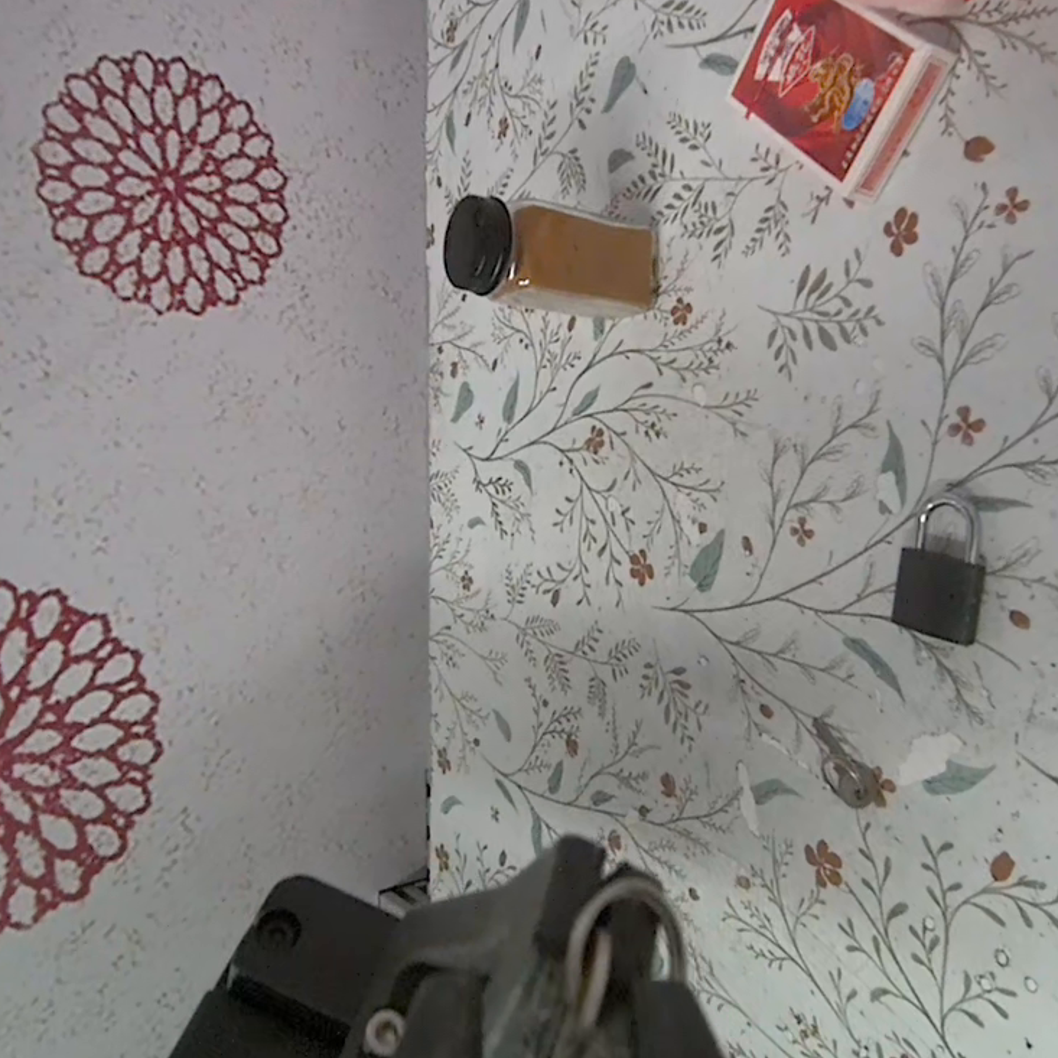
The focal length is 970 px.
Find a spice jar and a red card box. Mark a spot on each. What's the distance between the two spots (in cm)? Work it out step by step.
Spice jar: at (533, 257), depth ≈ 45.9 cm
Red card box: at (842, 77), depth ≈ 38.9 cm
Offset across the image ≈ 13.7 cm
Depth offset = 45.9 − 38.9 = 7.0 cm
Straight-line distance = √(offset across the image² + depth offset²) = √(13.7² + 7.0²) = 15.4 cm
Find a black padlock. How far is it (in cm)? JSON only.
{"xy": [937, 582], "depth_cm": 36.3}
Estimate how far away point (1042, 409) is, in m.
0.341
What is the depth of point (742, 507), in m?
0.456
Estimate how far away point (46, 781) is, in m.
0.622
